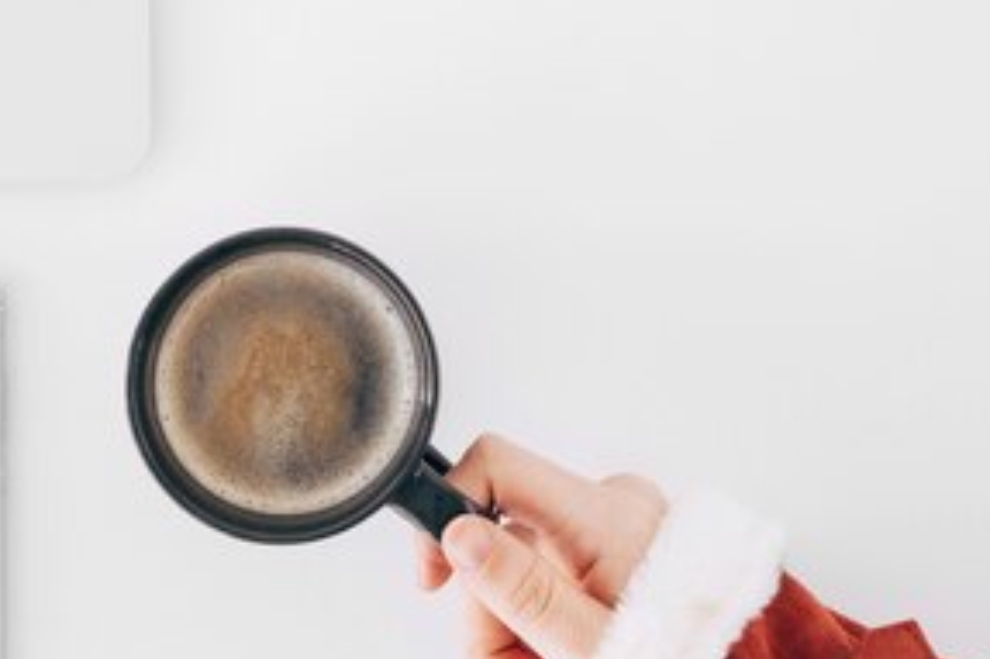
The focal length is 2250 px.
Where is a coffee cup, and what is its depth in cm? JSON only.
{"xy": [291, 391], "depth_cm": 65.0}
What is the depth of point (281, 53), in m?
0.696
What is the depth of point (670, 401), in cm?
70.3
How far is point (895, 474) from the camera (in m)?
0.708
